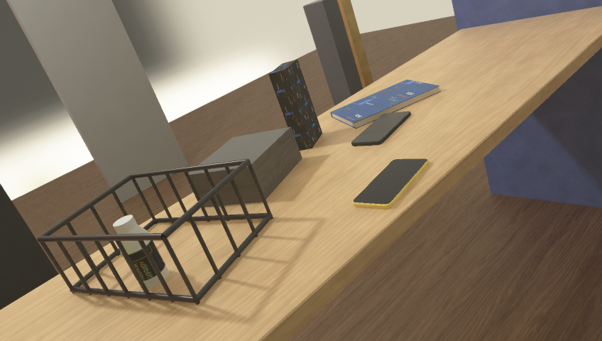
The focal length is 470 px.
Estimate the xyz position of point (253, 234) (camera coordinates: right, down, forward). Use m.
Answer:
(-0.074, 0.099, 0.718)

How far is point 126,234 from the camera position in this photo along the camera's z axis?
610mm

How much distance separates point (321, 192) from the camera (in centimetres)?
79.6

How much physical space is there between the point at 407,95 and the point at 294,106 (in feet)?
0.923

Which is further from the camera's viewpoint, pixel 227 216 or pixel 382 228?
pixel 227 216

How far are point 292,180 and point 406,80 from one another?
486mm

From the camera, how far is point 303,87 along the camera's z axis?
101.7cm

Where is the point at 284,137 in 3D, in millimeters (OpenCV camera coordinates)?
(-33, -65, 921)

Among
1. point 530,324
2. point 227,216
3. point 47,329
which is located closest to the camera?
point 47,329

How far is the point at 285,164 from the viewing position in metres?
0.913

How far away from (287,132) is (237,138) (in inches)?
5.15

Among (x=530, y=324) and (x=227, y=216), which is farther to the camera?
(x=530, y=324)

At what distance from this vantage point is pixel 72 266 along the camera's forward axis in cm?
71.6

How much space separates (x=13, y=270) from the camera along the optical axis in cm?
206.2

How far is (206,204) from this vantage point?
2.962 ft

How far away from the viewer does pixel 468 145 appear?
76.8cm

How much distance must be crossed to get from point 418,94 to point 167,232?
0.694 m

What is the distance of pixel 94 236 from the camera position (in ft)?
2.112

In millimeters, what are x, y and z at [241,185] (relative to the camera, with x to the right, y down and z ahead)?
(-109, 28, 842)

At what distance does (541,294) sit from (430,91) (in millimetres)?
690

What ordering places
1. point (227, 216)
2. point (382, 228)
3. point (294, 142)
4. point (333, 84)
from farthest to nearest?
point (333, 84) → point (294, 142) → point (227, 216) → point (382, 228)

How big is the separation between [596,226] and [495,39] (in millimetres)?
686

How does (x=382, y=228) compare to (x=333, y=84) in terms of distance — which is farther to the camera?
(x=333, y=84)
